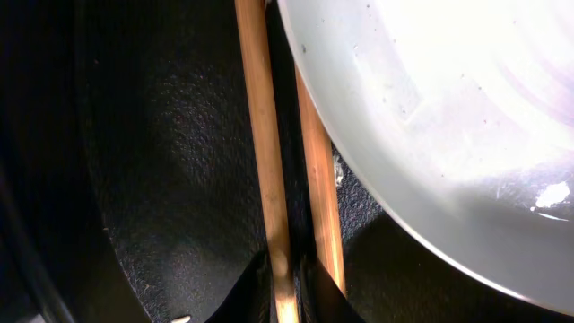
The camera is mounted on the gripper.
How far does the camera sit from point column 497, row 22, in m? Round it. Roughly 0.07 m.
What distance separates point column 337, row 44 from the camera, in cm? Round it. Estimated at 7 cm.
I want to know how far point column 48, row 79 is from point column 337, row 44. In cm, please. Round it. Roughly 8 cm in a straight line.
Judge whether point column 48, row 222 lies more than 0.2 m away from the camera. No.
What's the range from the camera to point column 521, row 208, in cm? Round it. Somewhere near 8 cm.
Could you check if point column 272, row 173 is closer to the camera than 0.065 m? No.
